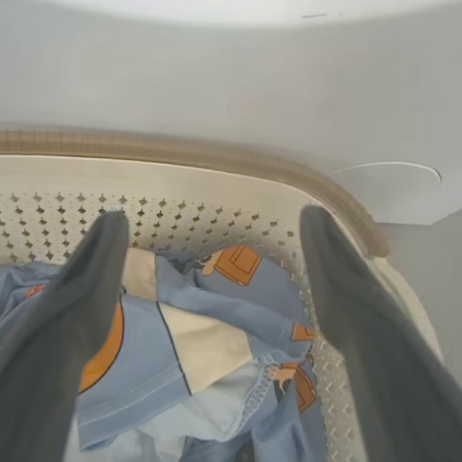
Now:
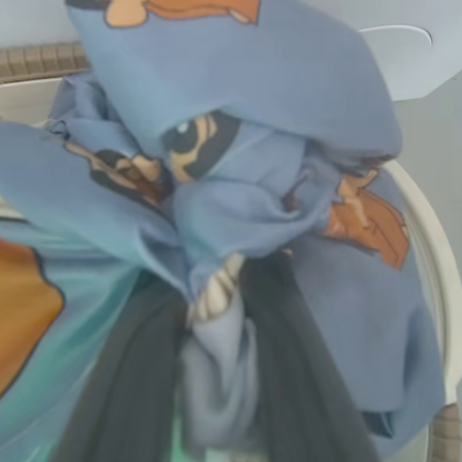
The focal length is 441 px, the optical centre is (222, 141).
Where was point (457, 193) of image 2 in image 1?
[441, 319]
